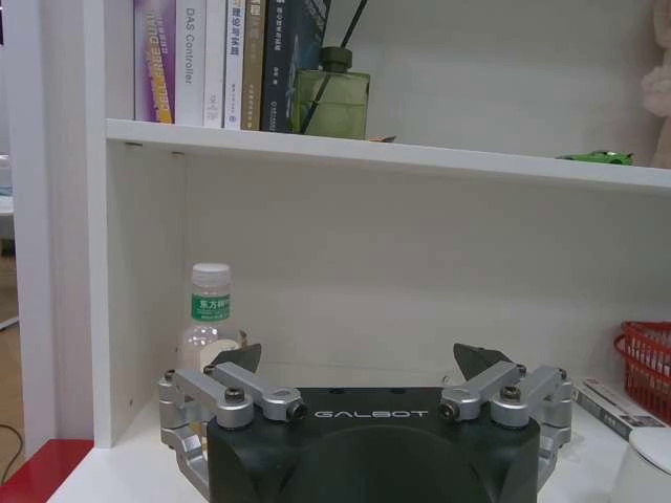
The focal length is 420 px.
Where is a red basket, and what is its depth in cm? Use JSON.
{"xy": [644, 343], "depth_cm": 61.8}
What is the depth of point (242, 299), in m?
0.667
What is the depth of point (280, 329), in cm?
67.9
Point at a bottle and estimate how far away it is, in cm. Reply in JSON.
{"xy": [339, 117], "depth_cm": 50.7}
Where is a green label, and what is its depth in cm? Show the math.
Pixel: (206, 308)
Edge pixels: (192, 307), (230, 309)
Apparent size = √((230 − 192)² + (309 − 307)²) = 38 px
Physical size ≈ 3.9 cm
Depth = focal length × physical size / apparent size = 420 × 3.9 / 38 = 43.1 cm
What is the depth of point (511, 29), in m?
0.611
